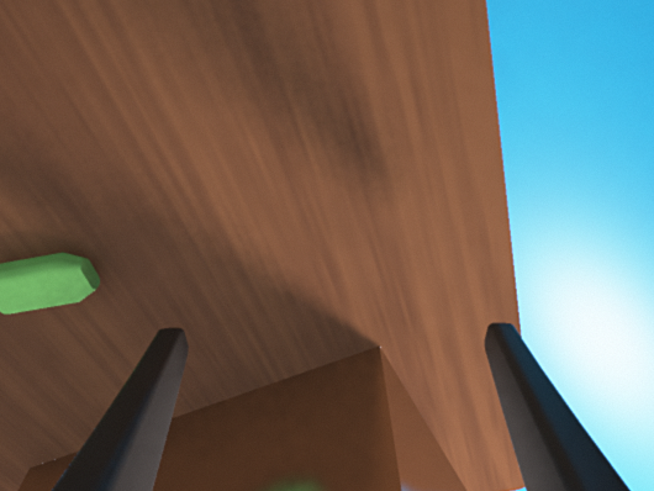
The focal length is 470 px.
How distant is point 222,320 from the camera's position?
15.4cm

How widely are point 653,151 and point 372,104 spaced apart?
0.253 ft

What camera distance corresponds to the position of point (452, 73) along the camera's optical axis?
0.362 feet

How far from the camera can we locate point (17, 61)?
0.107m

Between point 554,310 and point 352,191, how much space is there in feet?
0.271

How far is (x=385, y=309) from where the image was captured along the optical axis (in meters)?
0.153

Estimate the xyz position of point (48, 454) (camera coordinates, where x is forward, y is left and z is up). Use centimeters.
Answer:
(19.4, 11.2, -8.4)

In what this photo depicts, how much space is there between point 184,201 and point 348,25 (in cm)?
6.2

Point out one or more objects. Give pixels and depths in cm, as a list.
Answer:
- plug (35, 283): 13.3 cm

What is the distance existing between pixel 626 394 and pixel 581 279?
2.69 inches

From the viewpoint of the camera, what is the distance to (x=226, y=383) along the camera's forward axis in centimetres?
17.2

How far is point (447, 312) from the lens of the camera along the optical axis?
155mm

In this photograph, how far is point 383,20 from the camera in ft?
0.340

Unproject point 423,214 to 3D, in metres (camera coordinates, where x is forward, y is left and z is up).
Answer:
(0.133, -0.027, 0.009)

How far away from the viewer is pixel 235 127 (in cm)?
11.7
